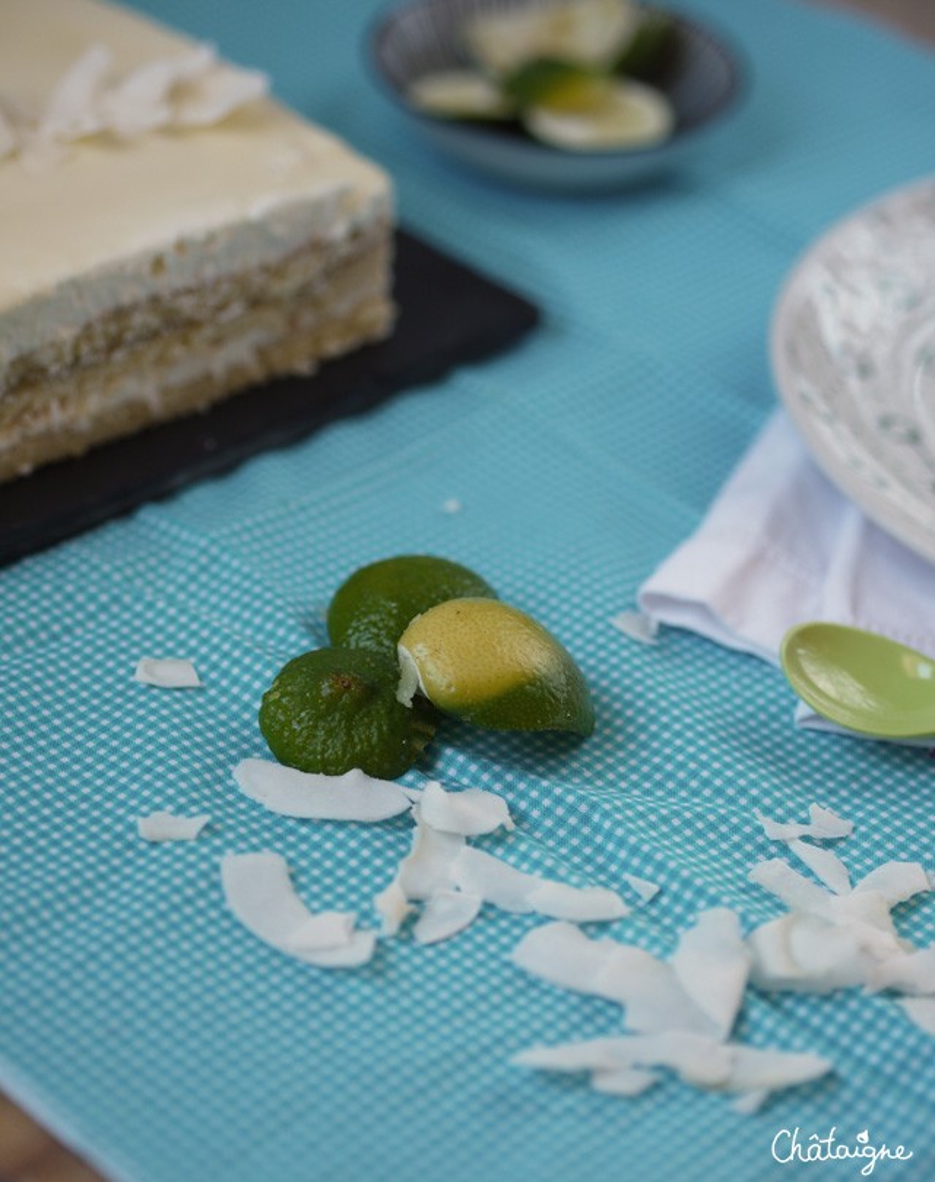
1. How long do you think the white coconut shaving at (x=680, y=1060) is?
6.3 centimetres.
2. The white coconut shaving at (x=680, y=1060) — depth?
49.5 centimetres.
